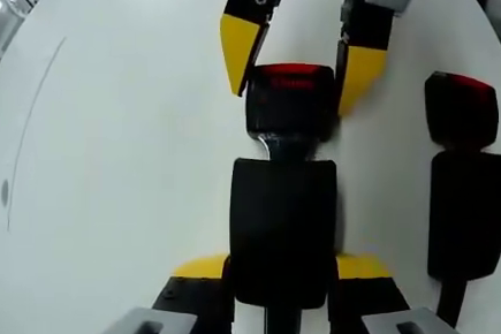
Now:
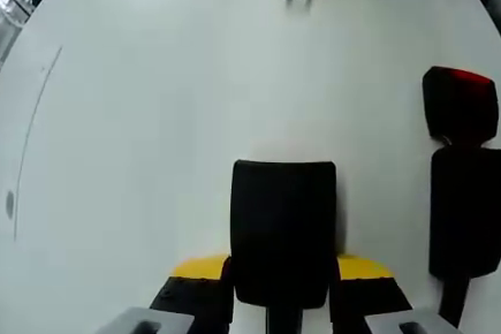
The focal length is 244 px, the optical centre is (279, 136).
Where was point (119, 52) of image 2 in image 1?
[122, 47]
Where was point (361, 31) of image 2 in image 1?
hidden
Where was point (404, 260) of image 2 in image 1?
[403, 261]
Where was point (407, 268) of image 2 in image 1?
[405, 269]
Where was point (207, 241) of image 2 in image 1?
[205, 242]
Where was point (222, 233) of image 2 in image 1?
[221, 232]
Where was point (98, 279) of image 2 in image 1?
[93, 275]
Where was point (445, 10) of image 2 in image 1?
[447, 18]
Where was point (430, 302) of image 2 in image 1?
[427, 302]
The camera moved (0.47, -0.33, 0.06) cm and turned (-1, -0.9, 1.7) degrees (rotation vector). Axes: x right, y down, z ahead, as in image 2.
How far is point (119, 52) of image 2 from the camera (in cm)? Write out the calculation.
In image 1: (122, 47)
Lens distortion: too large to triangulate
Depth by eye ~ 20.3 cm
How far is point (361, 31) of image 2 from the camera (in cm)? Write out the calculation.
In image 1: hidden, so can't triangulate
Depth by eye ~ 17.3 cm
